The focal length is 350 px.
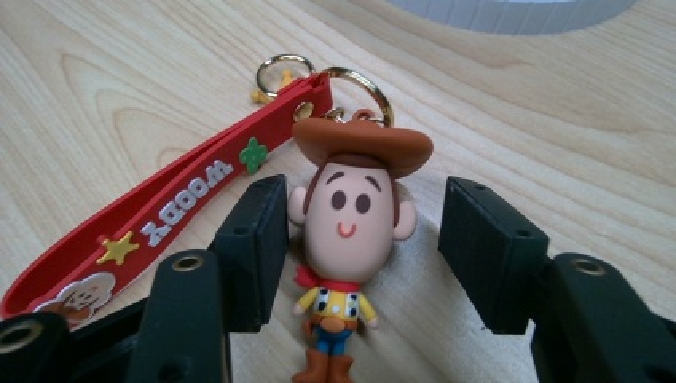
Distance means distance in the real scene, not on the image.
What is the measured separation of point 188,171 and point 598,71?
0.162 m

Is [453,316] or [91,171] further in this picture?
[91,171]

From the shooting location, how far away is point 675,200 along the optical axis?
0.375 ft

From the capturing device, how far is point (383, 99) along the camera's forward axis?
4.33 inches

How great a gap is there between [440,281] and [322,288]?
1.46 inches

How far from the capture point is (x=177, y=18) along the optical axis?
161mm

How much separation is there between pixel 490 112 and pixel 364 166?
7.3 cm

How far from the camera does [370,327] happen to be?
0.091m

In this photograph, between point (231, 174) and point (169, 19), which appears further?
point (169, 19)

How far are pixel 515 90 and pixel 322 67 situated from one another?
0.078 meters

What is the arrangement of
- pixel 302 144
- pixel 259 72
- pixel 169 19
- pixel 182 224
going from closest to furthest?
pixel 302 144 → pixel 182 224 → pixel 259 72 → pixel 169 19

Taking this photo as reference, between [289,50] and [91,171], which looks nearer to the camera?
[91,171]

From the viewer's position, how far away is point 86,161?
0.125 metres

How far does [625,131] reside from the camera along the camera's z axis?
128 mm

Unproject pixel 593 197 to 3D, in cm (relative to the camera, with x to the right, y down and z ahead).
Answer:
(8.6, 0.2, 11.5)

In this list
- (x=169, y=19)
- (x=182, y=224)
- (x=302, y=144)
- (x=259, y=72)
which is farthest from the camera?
(x=169, y=19)

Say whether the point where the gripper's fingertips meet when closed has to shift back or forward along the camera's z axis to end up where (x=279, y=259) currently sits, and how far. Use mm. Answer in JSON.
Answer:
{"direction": "back", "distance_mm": 28}

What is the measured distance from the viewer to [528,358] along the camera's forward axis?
0.093m

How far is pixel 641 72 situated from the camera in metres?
0.141

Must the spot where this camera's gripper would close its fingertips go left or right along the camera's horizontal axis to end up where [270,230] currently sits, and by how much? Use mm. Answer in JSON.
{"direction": "left", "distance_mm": 23}

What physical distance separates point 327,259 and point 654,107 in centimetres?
14.1

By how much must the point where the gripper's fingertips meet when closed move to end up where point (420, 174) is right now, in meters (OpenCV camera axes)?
(0.020, -0.012, 0.008)

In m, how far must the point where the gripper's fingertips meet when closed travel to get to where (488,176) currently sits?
0.046

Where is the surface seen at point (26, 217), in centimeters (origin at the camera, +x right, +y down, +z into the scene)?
(-10.4, 0.9, 11.5)

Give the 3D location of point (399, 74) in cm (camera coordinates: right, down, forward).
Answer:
(2.5, -4.8, 14.2)

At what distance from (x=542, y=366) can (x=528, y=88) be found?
11.2 cm

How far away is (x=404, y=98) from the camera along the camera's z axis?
136 mm
